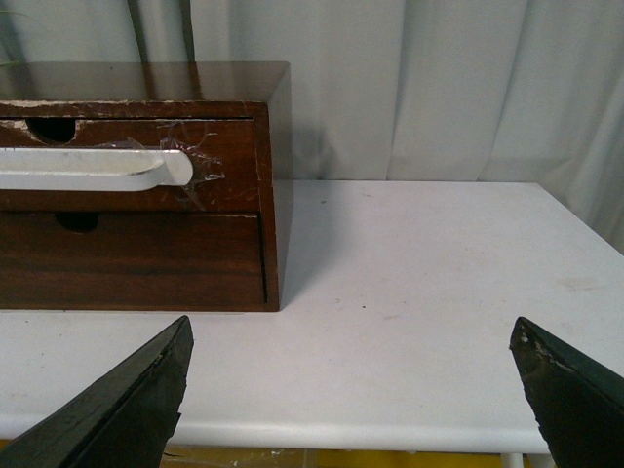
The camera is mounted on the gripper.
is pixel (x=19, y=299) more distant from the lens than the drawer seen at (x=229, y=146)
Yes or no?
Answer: Yes.
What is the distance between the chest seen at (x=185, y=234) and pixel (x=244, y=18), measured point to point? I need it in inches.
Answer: 14.2 in.
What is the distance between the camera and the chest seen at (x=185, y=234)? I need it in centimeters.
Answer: 34.2 cm.
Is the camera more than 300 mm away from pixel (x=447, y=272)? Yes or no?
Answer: Yes.
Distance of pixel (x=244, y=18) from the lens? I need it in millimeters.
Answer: 536 mm.
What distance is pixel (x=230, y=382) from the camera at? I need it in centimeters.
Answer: 32.5 cm.
